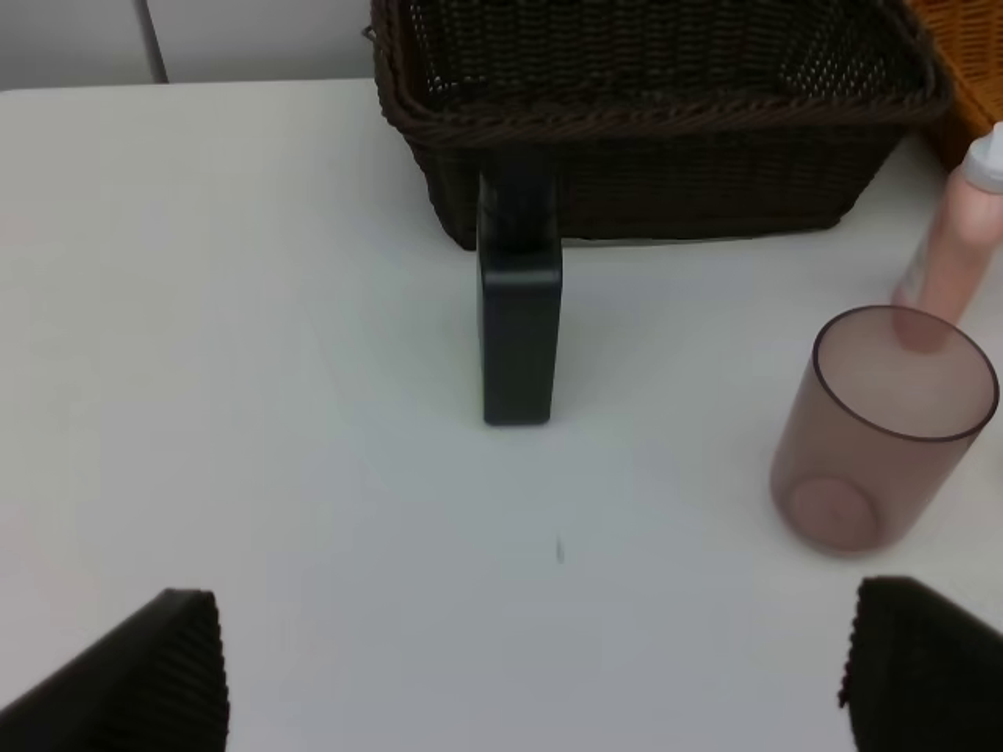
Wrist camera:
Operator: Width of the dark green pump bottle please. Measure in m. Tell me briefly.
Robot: 0.034 m or so.
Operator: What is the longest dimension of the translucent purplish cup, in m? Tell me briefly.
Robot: Somewhere around 0.110 m.
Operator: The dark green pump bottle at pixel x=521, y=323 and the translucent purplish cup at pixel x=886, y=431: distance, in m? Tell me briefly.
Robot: Best guess: 0.149 m.
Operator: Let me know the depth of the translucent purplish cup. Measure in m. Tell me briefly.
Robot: That's 0.351 m.
